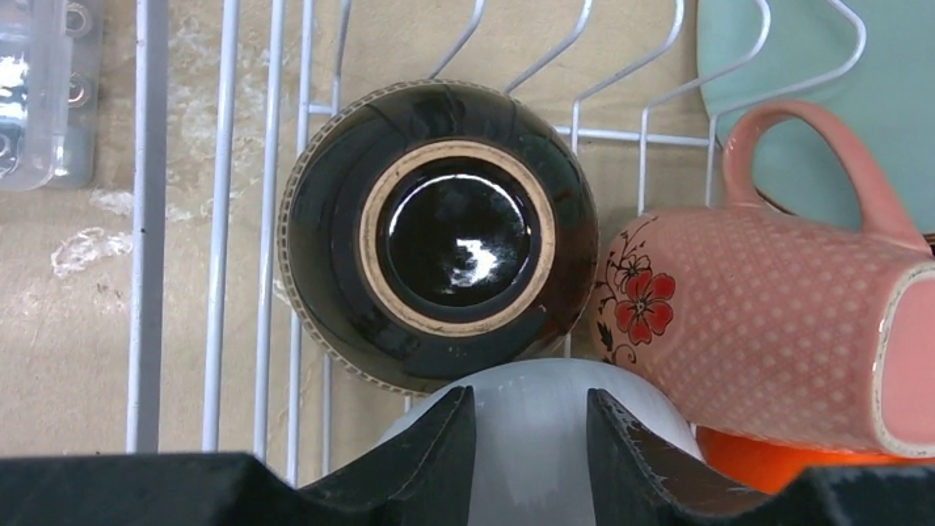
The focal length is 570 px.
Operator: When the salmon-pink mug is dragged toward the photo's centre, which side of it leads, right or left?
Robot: Left.
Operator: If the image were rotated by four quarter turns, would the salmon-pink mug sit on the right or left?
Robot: Right.
